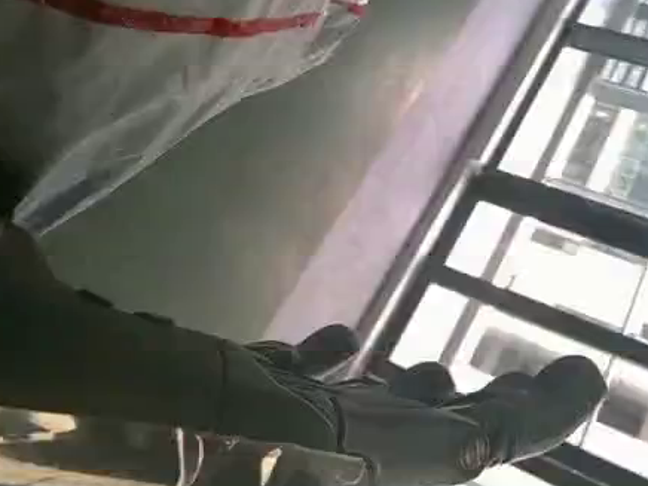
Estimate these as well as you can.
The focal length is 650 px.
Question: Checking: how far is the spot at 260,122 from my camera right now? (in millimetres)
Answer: Approximately 637 millimetres

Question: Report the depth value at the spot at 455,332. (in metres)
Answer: Approximately 2.865 metres

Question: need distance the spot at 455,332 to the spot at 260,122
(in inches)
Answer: Approximately 93.7 inches

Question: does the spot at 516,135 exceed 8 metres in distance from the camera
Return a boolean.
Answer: False

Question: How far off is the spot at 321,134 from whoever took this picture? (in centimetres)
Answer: Approximately 72.9 centimetres

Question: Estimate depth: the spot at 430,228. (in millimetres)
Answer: Approximately 2866 millimetres

